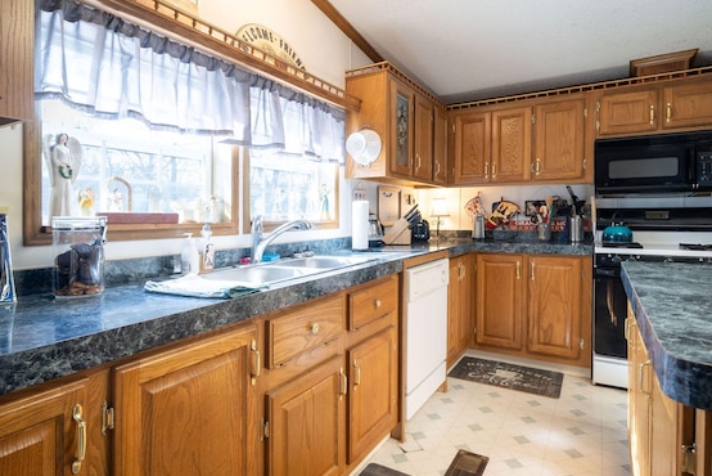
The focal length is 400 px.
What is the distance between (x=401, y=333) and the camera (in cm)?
210

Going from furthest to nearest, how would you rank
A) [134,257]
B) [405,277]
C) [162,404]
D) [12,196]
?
1. [405,277]
2. [134,257]
3. [12,196]
4. [162,404]

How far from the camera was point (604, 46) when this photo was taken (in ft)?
9.01

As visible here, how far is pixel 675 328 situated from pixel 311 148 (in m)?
1.95

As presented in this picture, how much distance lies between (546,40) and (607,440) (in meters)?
2.50

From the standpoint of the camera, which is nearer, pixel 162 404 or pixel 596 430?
pixel 162 404

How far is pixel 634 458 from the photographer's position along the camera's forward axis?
1507 mm

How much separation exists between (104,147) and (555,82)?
10.9 ft

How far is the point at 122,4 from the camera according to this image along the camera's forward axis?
131 centimetres

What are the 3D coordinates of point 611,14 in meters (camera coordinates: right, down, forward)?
(1.56, -1.36, 2.40)

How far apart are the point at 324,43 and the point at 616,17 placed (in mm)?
1813

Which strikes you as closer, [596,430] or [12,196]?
[12,196]

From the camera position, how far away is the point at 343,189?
278 cm

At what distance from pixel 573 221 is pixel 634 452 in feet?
6.72

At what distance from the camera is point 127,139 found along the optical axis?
1.59 metres

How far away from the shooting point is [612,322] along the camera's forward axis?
268 cm

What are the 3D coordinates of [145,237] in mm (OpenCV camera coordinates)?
(-817, -3, 1550)

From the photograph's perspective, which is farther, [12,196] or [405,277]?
[405,277]

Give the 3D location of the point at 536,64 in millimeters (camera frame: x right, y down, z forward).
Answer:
(1397, -1338, 3052)

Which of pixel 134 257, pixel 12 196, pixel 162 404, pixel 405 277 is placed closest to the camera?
pixel 162 404

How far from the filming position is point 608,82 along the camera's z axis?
2.99 meters

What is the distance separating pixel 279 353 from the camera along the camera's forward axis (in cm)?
128

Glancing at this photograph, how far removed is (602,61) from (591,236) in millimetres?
1346
